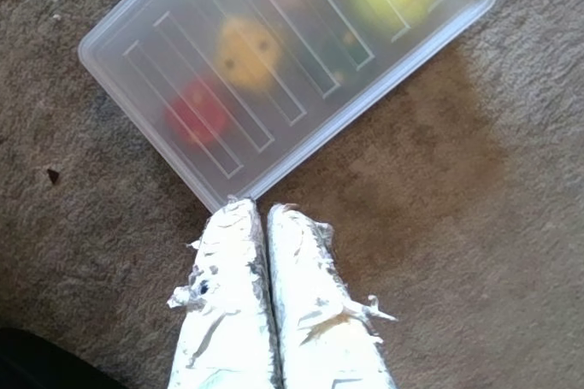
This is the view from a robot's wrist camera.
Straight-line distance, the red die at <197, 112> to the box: 0.121 meters.
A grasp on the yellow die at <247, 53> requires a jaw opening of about 0.050 meters.
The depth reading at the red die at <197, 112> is 0.456 meters.
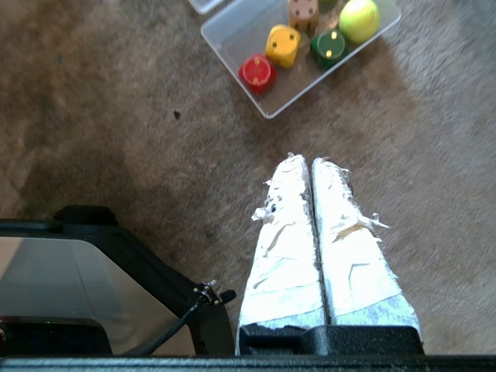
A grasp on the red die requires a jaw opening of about 0.053 meters.
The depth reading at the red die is 0.543 meters.
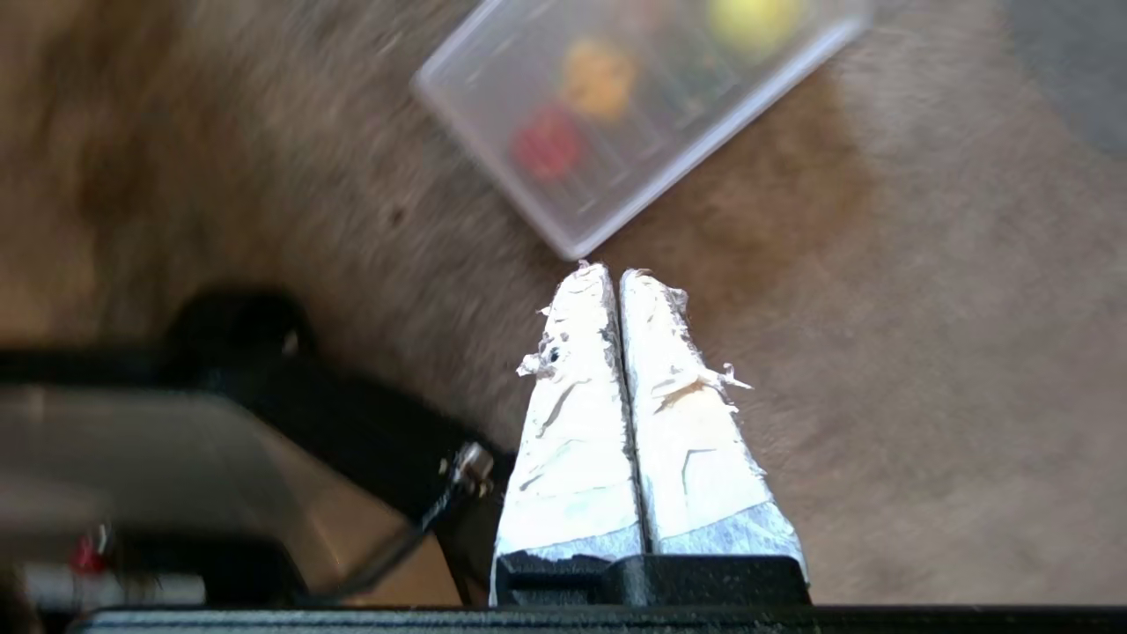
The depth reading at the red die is 0.448 meters.
